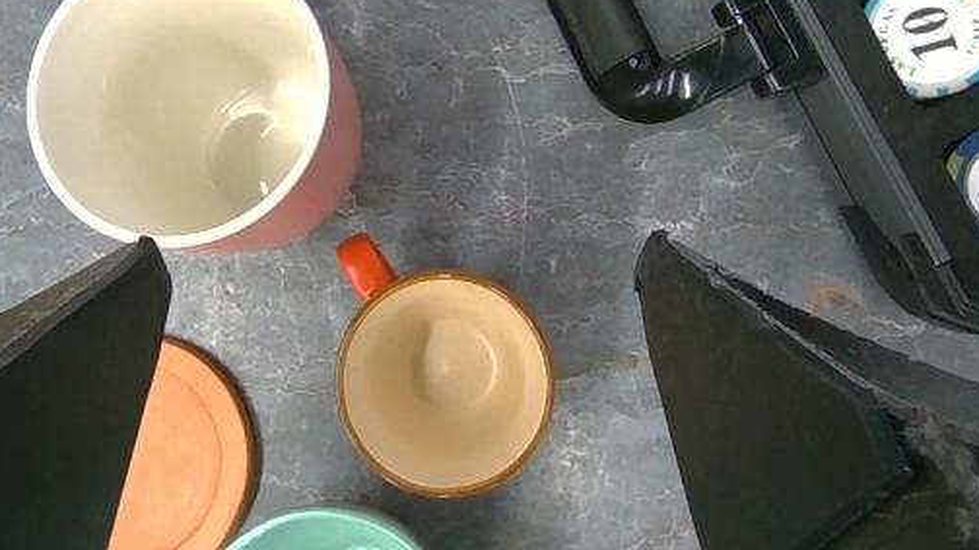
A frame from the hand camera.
Operator: Does 23 millimetres of forward motion overshoot the small brown cup at (445,379), in terms of where the gripper's fingertips end up?
Robot: No.
Operator: I'm trying to figure out the layout here. Is the pink cup at (193,117) on the left or the right of the small brown cup at (445,379) in the photo?
Robot: Left.
Operator: For the pink cup at (193,117) to reach the small brown cup at (445,379), which vertical direction in the image does it need to move?
Robot: Down.
Operator: Would the fingertips overshoot the pink cup at (193,117) if the gripper advanced 70 millimetres?
Robot: No.
